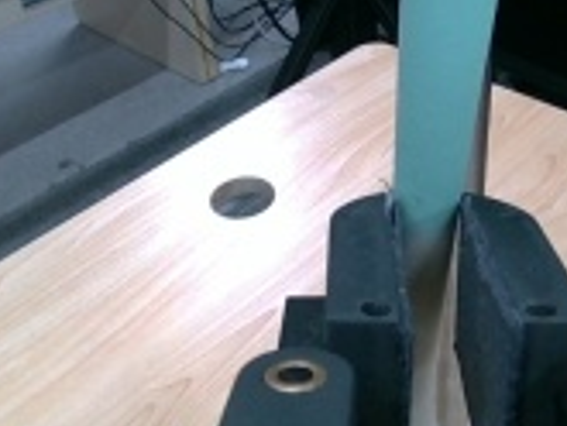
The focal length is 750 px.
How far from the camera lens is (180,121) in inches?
68.64

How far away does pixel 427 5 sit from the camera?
8.5 centimetres

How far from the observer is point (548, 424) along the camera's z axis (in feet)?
0.25

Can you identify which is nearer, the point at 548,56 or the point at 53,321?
the point at 53,321

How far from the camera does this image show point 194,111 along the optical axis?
1.77 metres

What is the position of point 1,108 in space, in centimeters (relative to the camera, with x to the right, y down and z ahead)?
(-67.4, -25.3, 186.0)

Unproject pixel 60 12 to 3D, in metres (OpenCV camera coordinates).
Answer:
(-0.654, -0.596, 2.266)

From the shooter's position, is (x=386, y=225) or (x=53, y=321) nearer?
(x=386, y=225)

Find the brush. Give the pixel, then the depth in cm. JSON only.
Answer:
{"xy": [445, 63], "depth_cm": 8.9}

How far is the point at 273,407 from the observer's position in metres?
0.07

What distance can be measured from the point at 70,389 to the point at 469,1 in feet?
1.37

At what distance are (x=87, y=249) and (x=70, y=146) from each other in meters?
1.22

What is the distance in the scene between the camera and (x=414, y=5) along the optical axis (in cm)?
8.6

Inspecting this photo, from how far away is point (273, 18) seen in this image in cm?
203.4

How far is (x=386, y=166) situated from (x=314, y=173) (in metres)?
0.06

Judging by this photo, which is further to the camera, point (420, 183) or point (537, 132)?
point (537, 132)

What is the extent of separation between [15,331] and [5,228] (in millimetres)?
1077

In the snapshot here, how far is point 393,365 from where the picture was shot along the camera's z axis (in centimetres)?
7.6
